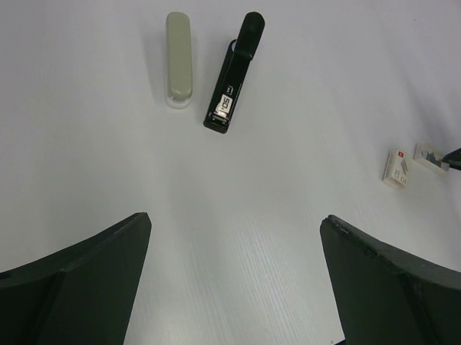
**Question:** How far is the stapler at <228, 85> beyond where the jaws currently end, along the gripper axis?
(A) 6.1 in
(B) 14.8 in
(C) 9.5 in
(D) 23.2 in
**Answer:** C

